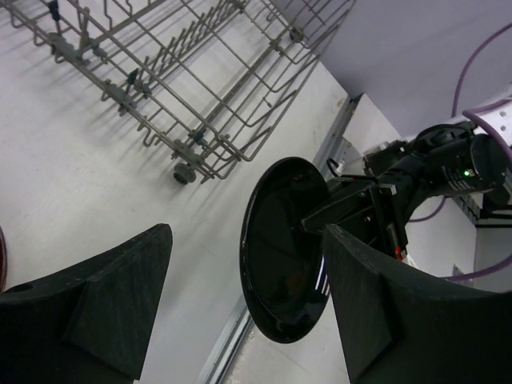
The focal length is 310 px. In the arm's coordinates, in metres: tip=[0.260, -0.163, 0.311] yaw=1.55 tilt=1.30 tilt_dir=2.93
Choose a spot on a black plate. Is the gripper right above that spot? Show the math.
Black plate: at (285, 286)
Spot straight below the gripper: (116, 281)
Error right in the picture ~ 0.088 m
Error up in the picture ~ -0.016 m
Picture right, in the arm's axes = (cos(yaw), sin(yaw)) = (cos(1.55), sin(1.55)) = (0.021, 1.000)
Picture up, in the arm's axes = (-sin(yaw), cos(yaw)) = (-1.000, 0.021)
Move = error right * picture right + error up * picture up = 0.088 * (0.021, 1.000) + (-0.016) * (-1.000, 0.021) = (0.018, 0.088) m
New position = tip + move = (0.260, -0.163) + (0.018, 0.088) = (0.278, -0.075) m
Length of the move = sqrt(0.018**2 + 0.088**2) = 0.090 m
Lined up (within 0.02 m)? 0.090 >= 0.02, so no
